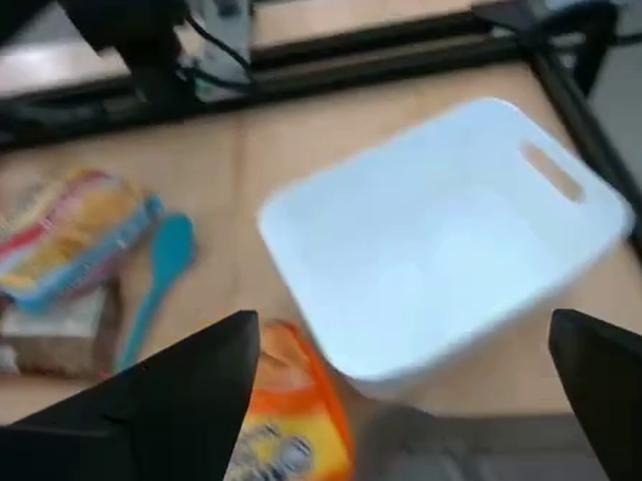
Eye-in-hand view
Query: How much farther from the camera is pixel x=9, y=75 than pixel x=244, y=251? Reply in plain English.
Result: Something like 17.9 cm.
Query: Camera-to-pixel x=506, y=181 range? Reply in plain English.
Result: It's roughly 32.9 cm from the lens.
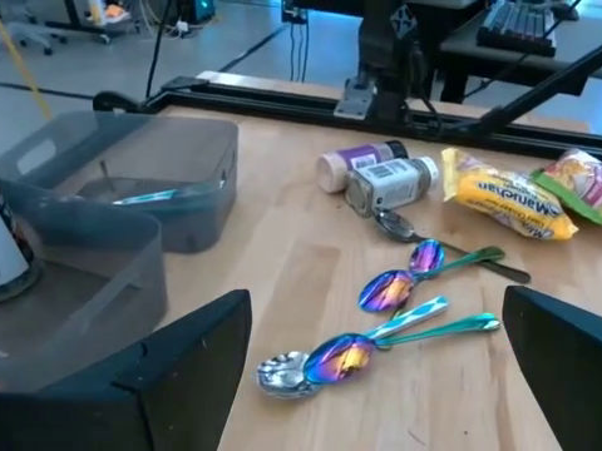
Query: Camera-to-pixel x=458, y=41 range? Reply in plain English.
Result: It's roughly 82.6 cm from the lens.
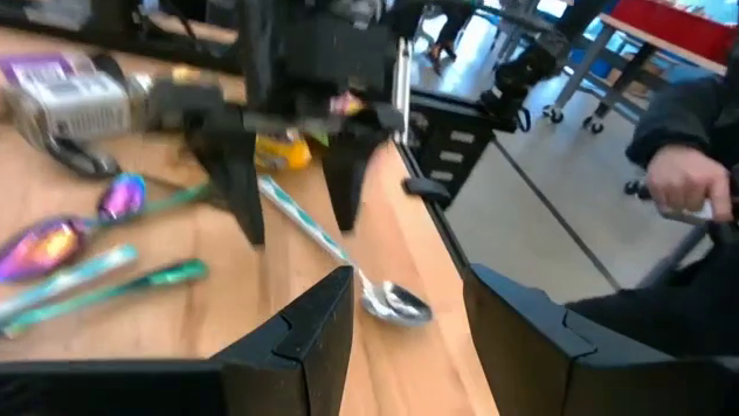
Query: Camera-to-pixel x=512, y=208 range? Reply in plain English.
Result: It's roughly 230.5 cm from the lens.
